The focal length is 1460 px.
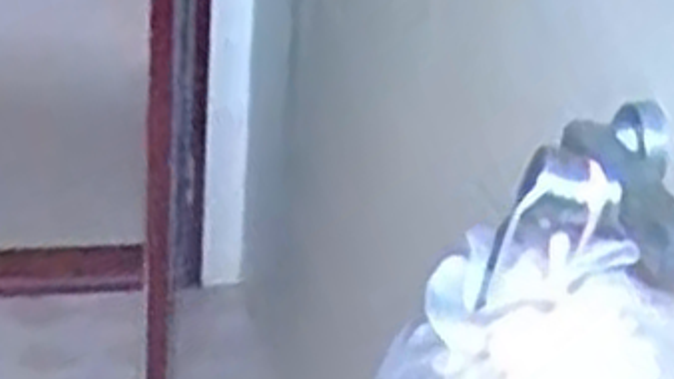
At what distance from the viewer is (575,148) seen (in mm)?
983

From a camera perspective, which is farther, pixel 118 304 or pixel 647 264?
pixel 118 304

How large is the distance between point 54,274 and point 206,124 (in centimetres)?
45.7

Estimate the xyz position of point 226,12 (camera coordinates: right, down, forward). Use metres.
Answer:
(-0.215, -0.342, 2.831)

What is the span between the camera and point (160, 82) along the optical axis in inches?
79.26

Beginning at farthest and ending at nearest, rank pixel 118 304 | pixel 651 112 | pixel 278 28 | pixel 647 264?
pixel 278 28
pixel 118 304
pixel 651 112
pixel 647 264

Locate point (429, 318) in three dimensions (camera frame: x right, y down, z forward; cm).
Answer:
(6.4, 8.9, 100.5)

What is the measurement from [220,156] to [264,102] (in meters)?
0.141

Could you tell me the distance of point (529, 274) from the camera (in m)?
0.984

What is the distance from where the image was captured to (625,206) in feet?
3.233

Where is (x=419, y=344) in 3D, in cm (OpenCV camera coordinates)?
(5.8, 10.8, 102.2)

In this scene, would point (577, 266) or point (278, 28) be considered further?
point (278, 28)

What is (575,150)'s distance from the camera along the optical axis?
0.982 meters

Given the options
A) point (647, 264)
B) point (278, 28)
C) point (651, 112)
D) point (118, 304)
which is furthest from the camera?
point (278, 28)

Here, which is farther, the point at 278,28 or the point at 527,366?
the point at 278,28

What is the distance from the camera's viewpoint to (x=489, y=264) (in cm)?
98.4

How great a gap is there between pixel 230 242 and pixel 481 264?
74.25 inches

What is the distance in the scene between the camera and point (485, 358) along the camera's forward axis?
0.987 m

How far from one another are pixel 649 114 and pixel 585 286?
0.160 metres

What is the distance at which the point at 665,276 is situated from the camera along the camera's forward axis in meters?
0.952

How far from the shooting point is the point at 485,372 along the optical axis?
0.992m

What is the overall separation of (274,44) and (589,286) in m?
1.890

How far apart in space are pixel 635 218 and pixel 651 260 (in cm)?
7.2
